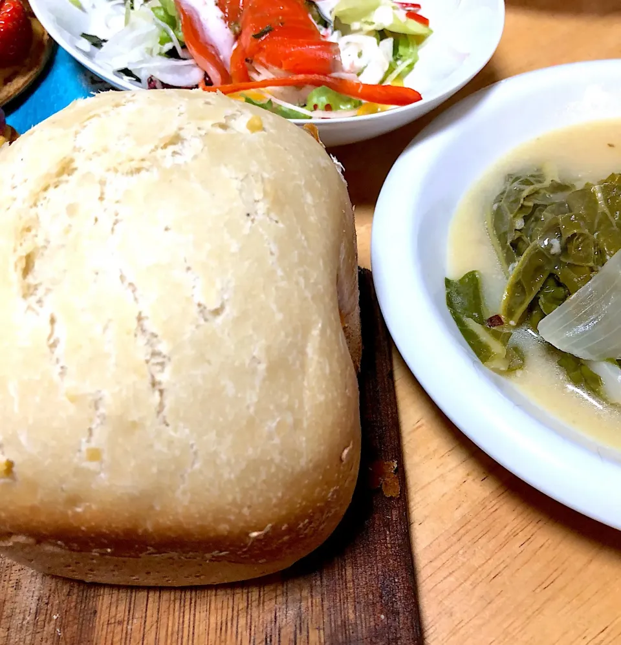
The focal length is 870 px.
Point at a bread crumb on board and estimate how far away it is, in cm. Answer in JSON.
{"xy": [385, 477], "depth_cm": 32.6}
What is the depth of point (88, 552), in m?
0.281
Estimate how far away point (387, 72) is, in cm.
43.1
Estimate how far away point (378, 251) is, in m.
0.350
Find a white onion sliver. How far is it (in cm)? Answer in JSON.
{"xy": [173, 71], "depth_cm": 42.6}
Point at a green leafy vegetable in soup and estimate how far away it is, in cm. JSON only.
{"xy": [480, 325], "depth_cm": 36.1}
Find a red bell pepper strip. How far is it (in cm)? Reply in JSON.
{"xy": [332, 83], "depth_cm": 41.2}
